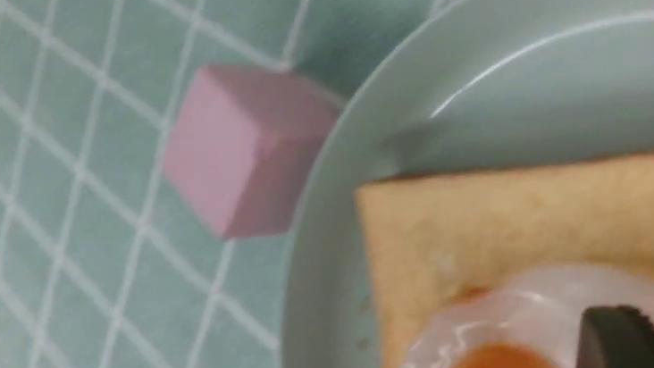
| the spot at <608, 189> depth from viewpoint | 16 cm |
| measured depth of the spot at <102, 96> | 33 cm |
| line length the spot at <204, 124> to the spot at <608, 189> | 11 cm |
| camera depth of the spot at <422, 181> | 19 cm |
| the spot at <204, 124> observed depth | 22 cm |
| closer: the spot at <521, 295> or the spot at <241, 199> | the spot at <521, 295> |
